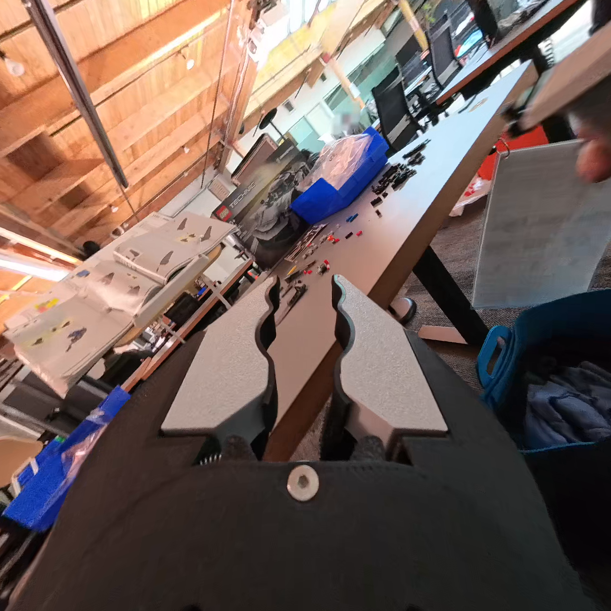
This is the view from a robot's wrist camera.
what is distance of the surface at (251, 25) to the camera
3753mm
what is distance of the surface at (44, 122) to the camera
2750mm
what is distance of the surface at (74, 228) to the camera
4800mm
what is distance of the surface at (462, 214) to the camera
1719mm
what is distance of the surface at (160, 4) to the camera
3125mm
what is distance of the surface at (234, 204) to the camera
843mm
